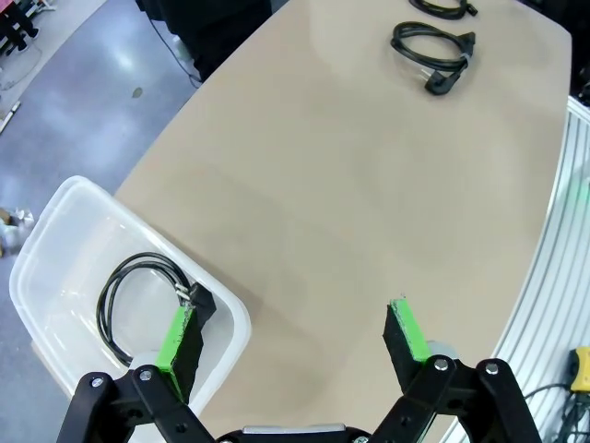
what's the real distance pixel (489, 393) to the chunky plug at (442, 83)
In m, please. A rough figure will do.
0.50m
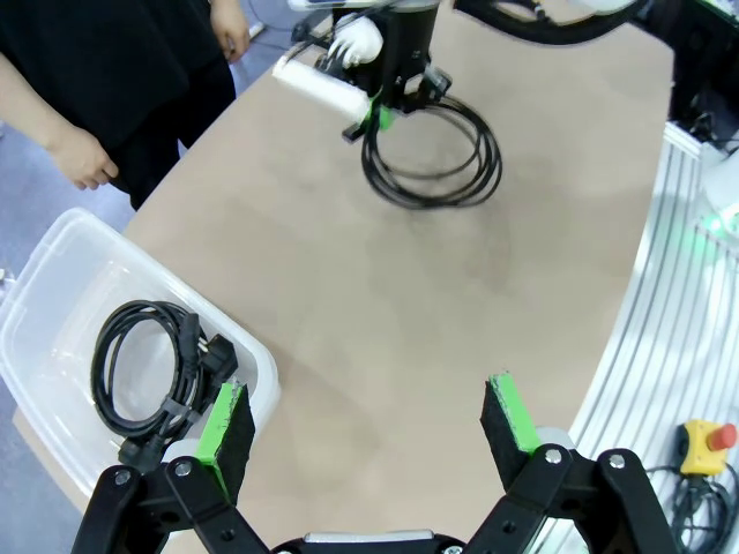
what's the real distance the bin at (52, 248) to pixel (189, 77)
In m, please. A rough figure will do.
0.47m
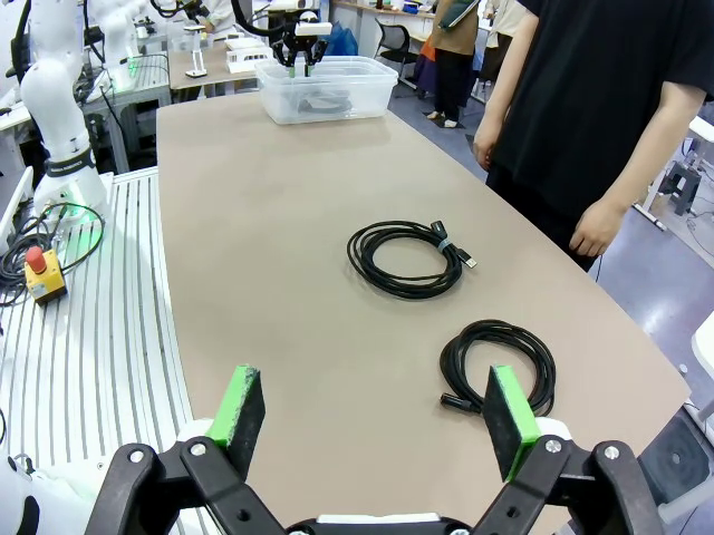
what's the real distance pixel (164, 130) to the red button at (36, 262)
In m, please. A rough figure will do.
0.44m
